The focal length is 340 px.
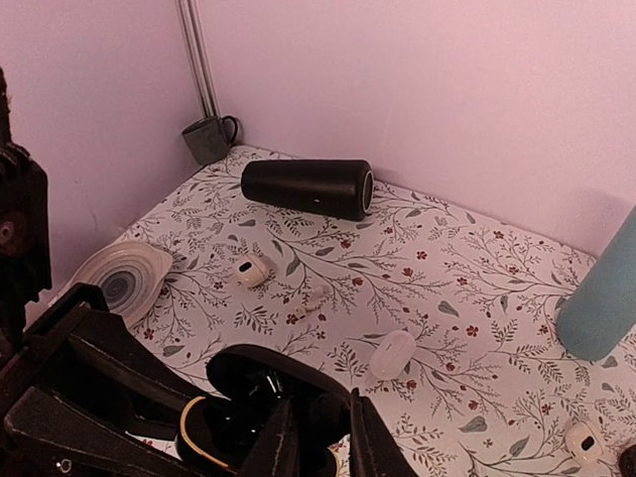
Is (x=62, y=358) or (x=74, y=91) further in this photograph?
(x=74, y=91)

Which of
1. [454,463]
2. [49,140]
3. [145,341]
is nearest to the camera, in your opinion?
[454,463]

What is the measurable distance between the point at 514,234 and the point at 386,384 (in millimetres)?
336

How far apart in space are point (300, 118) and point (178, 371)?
0.496 metres

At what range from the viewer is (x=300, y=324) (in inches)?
17.15

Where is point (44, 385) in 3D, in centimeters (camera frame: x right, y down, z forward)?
(-10.0, 5.4, 9.0)

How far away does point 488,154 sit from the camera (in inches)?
18.92

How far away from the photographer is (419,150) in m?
0.548

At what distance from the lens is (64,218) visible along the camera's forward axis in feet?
1.755

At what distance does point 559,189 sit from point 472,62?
23.5 cm

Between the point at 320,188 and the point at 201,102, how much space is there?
0.424 metres

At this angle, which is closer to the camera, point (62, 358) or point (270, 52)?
point (62, 358)

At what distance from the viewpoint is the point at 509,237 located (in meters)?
0.506

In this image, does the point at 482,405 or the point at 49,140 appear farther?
the point at 49,140

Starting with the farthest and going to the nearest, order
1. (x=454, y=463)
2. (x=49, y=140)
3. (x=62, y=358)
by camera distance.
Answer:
(x=49, y=140) > (x=454, y=463) > (x=62, y=358)

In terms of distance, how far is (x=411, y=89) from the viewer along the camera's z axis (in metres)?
0.484

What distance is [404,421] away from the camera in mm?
333

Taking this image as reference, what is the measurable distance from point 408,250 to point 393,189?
0.153 meters

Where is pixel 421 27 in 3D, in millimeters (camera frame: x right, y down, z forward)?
(147, -297, 408)

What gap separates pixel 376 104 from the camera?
0.536 metres

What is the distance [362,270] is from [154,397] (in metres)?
0.401

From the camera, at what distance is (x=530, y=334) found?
38.3 cm

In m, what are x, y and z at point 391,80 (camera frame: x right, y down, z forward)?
(0.115, -0.248, 0.492)
